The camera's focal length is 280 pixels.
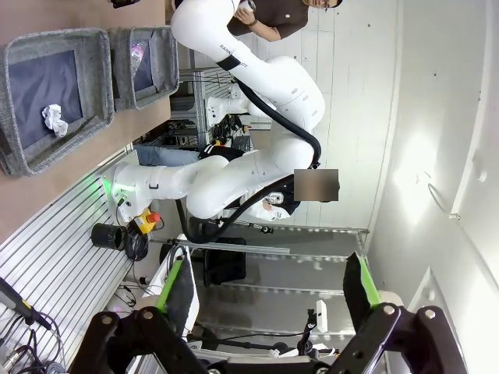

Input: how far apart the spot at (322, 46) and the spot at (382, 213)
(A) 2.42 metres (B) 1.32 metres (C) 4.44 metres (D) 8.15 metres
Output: (A) 2.42 metres
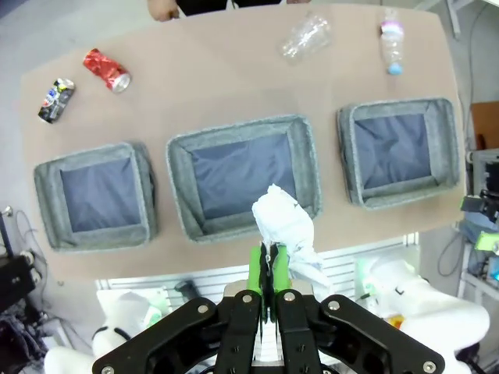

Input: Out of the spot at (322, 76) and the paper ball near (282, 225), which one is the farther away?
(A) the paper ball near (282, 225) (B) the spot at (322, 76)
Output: (B) the spot at (322, 76)
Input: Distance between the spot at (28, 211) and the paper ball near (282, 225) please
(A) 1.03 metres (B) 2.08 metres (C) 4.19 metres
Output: (B) 2.08 metres
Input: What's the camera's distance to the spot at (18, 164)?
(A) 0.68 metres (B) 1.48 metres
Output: (B) 1.48 metres
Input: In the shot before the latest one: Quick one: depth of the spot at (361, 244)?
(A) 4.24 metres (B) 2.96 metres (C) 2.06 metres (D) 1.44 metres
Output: (A) 4.24 metres
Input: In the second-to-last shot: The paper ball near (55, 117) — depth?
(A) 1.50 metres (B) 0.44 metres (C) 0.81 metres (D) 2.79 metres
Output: (B) 0.44 metres
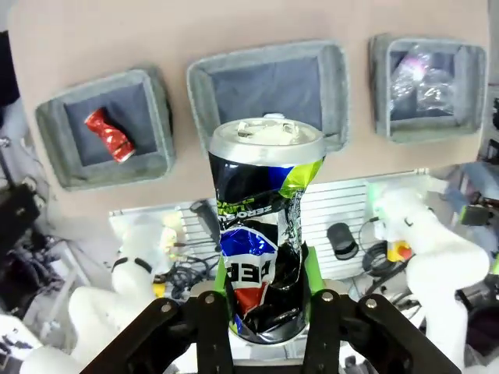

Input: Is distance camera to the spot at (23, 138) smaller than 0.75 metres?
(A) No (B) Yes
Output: (A) No
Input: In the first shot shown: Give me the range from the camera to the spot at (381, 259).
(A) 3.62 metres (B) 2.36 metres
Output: (A) 3.62 metres
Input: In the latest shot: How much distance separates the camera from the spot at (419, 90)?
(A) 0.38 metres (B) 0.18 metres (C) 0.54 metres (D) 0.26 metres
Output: (C) 0.54 metres
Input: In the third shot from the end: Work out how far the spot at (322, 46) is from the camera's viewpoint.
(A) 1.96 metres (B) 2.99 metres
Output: (B) 2.99 metres
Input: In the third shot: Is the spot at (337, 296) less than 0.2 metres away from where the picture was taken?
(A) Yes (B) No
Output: (A) Yes
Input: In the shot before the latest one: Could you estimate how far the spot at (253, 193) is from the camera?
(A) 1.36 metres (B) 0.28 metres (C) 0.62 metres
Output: (C) 0.62 metres
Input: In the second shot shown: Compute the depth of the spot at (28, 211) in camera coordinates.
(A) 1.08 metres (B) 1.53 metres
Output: (B) 1.53 metres
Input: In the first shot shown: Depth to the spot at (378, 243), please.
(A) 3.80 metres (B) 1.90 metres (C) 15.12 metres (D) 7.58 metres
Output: (A) 3.80 metres
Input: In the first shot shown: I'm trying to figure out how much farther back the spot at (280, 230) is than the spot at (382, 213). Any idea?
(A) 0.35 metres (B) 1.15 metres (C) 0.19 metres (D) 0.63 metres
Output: (D) 0.63 metres
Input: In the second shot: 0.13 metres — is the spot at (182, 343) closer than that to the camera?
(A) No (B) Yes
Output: (B) Yes
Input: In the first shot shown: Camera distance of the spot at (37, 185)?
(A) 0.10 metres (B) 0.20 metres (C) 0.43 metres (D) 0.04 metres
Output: (C) 0.43 metres
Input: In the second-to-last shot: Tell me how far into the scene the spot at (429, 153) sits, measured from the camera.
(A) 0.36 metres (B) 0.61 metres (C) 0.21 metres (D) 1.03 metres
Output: (B) 0.61 metres
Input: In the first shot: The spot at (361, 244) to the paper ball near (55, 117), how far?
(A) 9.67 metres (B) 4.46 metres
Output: (B) 4.46 metres
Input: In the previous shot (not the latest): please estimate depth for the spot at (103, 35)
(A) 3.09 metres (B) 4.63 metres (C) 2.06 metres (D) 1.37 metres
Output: (D) 1.37 metres
